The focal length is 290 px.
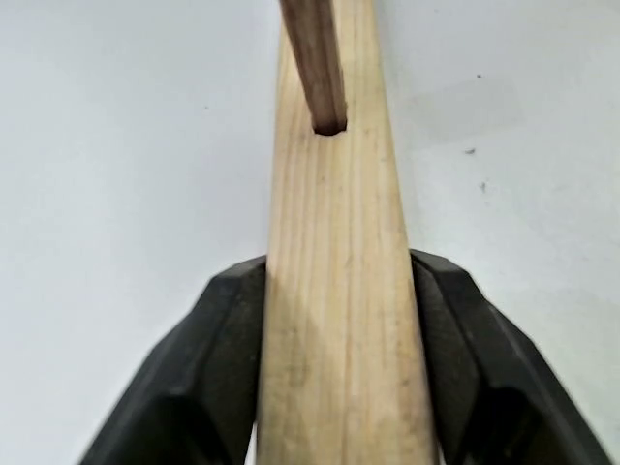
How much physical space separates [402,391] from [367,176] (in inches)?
2.30

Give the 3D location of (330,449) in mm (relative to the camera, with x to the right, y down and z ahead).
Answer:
(2, 44, 64)

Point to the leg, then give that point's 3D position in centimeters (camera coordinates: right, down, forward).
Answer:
(334,291), at (0.4, 1.1, 7.7)

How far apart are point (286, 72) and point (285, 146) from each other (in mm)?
33

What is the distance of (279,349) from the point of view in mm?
74

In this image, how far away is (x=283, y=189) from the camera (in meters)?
0.09

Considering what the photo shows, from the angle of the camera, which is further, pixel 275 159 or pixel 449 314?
pixel 275 159

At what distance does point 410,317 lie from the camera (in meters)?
0.07

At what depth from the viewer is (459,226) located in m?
0.10

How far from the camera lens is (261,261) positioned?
84 millimetres

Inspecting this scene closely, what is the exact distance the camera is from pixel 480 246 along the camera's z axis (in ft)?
0.33

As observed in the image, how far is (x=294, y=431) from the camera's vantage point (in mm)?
66

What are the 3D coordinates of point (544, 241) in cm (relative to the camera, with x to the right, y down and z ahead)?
(7.4, -0.2, 9.7)

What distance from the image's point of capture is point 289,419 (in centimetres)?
6.7

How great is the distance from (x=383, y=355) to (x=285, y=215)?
47 millimetres

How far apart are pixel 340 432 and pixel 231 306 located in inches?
1.45

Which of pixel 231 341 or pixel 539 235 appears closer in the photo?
pixel 231 341

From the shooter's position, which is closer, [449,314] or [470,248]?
[449,314]
